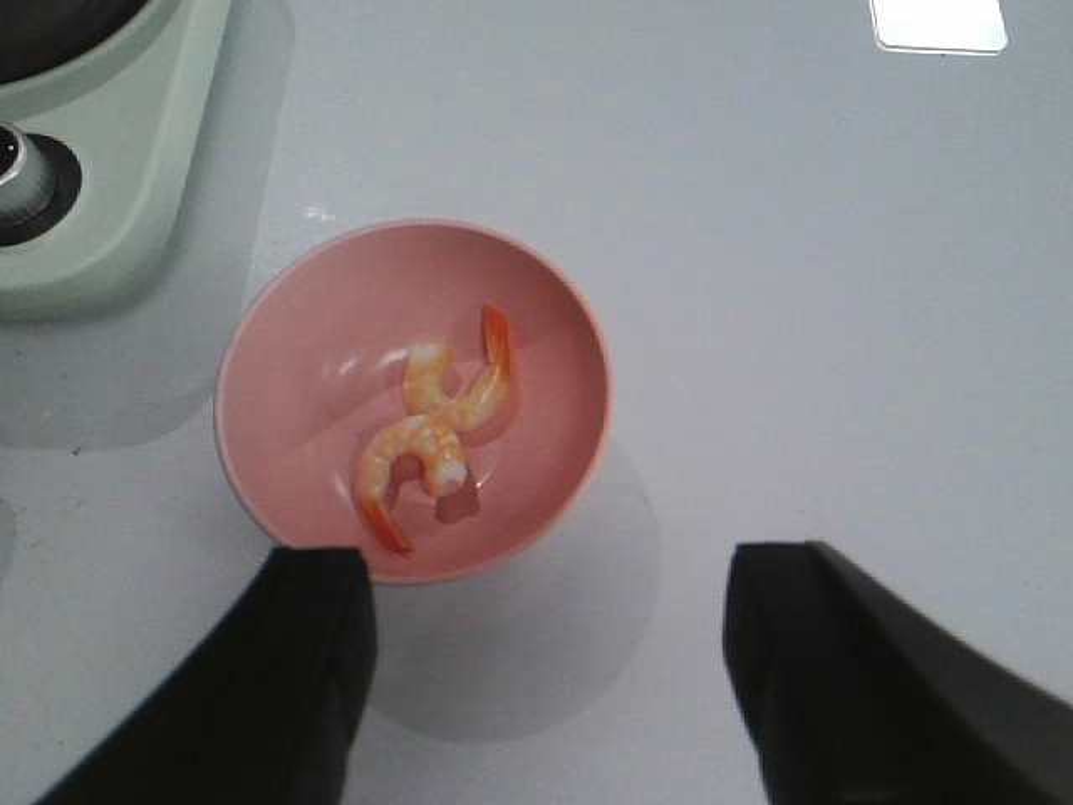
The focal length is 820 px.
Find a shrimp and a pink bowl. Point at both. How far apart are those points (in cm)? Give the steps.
Shrimp: at (426, 436), depth ≈ 31.8 cm
Pink bowl: at (311, 373), depth ≈ 31.7 cm
Difference across the image ≈ 5.1 cm
Depth difference = 31.8 − 31.7 = 0.1 cm
Total distance = √(difference across the image² + depth difference²) = √(5.1² + 0.1²) = 5.1 cm
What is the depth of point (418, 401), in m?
0.329
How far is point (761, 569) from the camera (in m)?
0.102
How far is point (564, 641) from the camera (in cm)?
30.7
